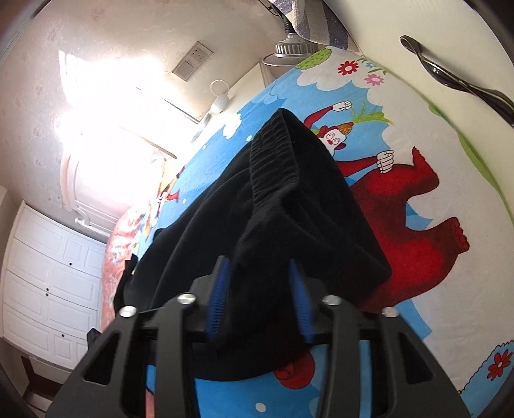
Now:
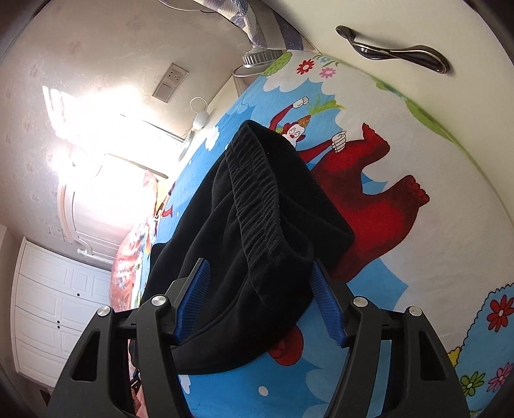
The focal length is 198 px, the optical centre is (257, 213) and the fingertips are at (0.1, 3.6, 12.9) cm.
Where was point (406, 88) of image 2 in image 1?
[459, 119]
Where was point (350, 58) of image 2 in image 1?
[400, 70]
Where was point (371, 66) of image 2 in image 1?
[425, 84]
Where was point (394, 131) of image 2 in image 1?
[445, 164]
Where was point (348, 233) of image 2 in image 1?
[385, 267]
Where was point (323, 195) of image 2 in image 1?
[362, 217]
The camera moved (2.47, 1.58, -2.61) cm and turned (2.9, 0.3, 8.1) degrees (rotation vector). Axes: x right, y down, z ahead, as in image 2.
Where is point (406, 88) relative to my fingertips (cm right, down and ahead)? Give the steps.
In image 1: (459, 119)
Lens distortion: too large to triangulate
Depth ≈ 11.1 cm
Right of the camera ≈ 13.2 cm
Down from the camera ≈ -11.0 cm
From the fingertips = (right, down, depth) - fingertips = (13.2, -11.0, 11.1) - (0.1, 3.6, 12.9) = (13.1, -14.6, -1.8) cm
Between the fingers? no
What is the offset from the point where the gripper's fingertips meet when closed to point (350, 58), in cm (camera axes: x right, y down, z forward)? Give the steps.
In image 1: (400, 70)
Lens distortion: too large to triangulate
Depth ≈ 16.9 cm
Right of the camera ≈ 11.4 cm
Down from the camera ≈ -19.2 cm
From the fingertips = (right, down, depth) - fingertips = (11.4, -19.2, 16.9) - (0.1, 3.6, 12.9) = (11.3, -22.8, 4.0) cm
Between the fingers? no
